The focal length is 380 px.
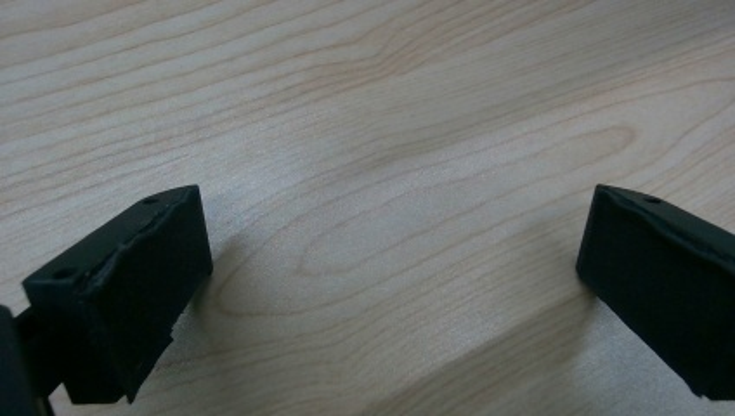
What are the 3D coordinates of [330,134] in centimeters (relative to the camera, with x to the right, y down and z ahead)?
(-1.1, -2.2, 11.1)

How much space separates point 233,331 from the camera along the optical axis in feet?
0.295

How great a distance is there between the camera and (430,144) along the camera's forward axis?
110 mm

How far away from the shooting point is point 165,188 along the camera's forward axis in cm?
10.3

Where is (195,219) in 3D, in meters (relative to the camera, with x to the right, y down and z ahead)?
(-0.036, 0.002, 0.079)

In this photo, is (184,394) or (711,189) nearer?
(184,394)

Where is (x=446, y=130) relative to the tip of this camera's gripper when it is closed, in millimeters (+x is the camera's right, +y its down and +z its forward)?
(14, -25, 1)

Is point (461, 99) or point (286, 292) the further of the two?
point (461, 99)

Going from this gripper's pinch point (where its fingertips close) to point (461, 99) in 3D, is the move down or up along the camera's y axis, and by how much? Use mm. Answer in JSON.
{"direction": "up", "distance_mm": 36}

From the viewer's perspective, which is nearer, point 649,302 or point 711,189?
point 649,302

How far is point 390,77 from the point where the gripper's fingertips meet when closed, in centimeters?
4.4

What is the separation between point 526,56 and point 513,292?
0.078 m

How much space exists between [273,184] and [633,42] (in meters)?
0.129

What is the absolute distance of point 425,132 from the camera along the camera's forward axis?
112 millimetres

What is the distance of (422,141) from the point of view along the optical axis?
111mm

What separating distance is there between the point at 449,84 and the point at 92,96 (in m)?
0.109

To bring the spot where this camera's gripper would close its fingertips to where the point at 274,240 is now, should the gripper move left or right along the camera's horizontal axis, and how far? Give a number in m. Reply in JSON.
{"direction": "left", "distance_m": 0.034}

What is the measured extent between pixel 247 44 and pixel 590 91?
111 millimetres

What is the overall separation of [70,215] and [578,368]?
0.134m

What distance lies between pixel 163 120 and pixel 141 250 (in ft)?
0.204

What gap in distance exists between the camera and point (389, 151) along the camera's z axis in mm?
109

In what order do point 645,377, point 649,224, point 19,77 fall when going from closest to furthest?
point 649,224 → point 645,377 → point 19,77

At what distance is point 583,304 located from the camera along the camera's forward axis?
3.72 inches

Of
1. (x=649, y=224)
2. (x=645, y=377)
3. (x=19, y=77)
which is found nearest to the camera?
(x=649, y=224)

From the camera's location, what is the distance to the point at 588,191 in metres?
0.106

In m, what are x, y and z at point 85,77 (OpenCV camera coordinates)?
(-0.087, -0.041, 0.115)

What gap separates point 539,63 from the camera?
0.403 feet
